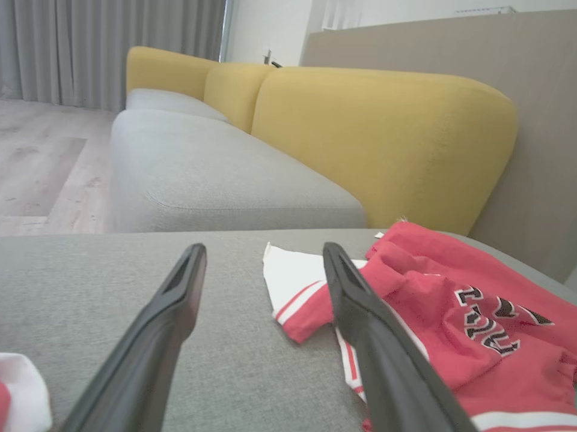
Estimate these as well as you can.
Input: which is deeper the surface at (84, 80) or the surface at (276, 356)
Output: It would be the surface at (84, 80).
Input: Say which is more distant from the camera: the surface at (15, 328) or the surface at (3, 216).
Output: The surface at (3, 216) is further away.
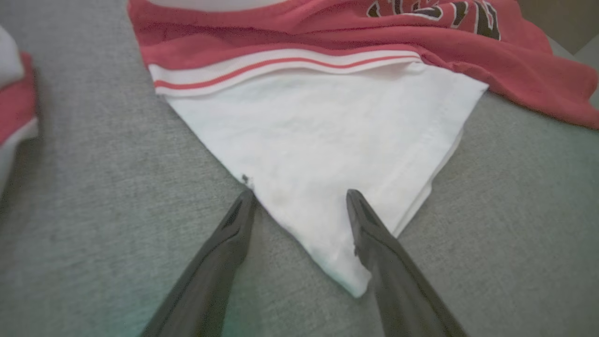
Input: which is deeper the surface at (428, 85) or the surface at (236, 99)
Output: It would be the surface at (428, 85).
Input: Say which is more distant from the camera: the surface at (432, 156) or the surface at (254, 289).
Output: The surface at (432, 156) is further away.
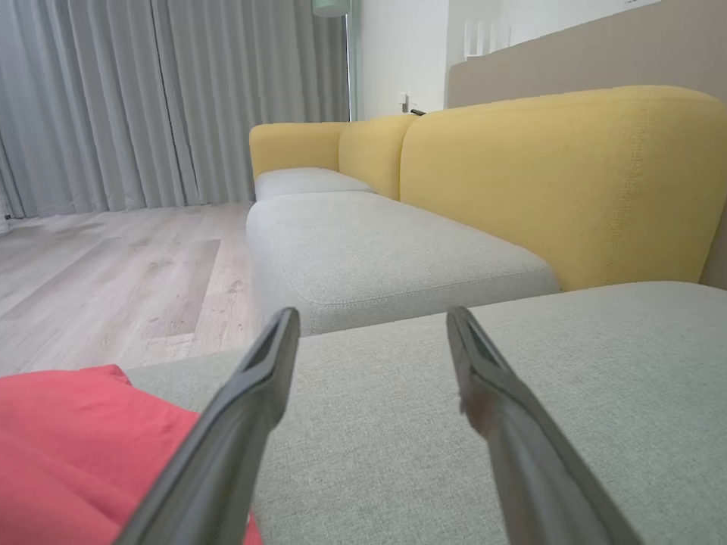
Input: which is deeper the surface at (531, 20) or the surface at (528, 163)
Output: It would be the surface at (531, 20).
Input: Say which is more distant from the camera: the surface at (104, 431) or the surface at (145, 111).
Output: The surface at (145, 111) is further away.
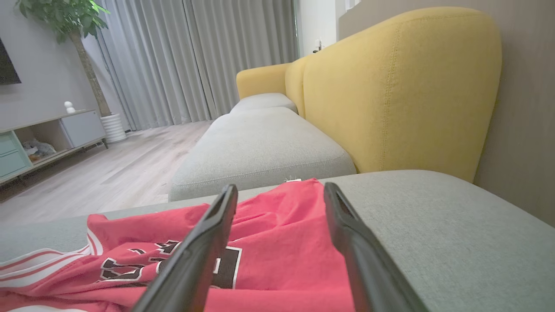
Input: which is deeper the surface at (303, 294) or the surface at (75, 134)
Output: It would be the surface at (75, 134).
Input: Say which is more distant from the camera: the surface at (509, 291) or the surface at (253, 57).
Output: The surface at (253, 57) is further away.
